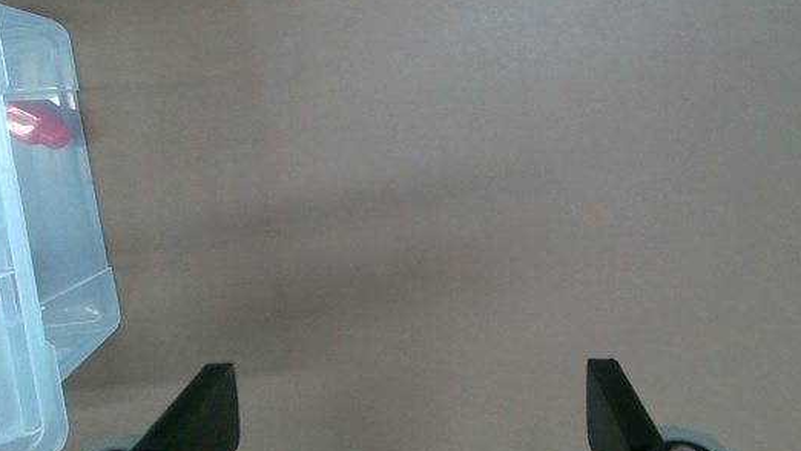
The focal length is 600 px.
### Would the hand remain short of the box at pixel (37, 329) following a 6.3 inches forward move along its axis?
yes

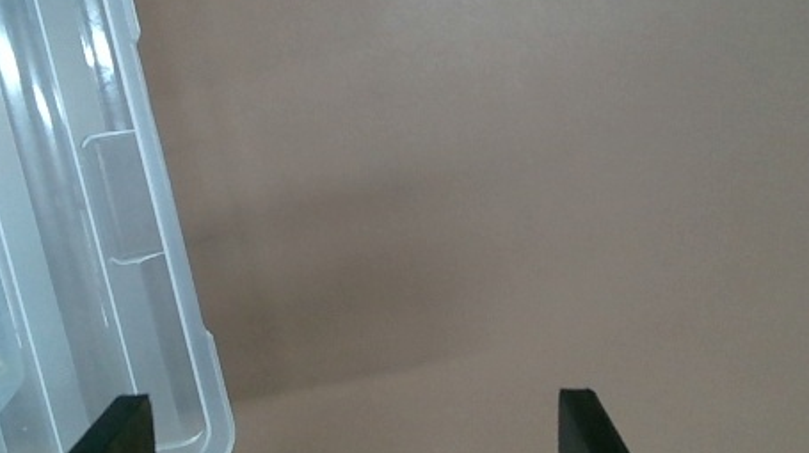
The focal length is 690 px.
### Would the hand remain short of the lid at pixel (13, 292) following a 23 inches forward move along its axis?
no

